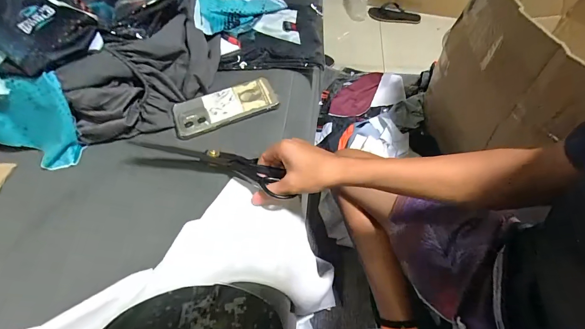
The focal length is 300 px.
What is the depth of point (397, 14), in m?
1.409
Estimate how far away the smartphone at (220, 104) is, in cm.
50.4
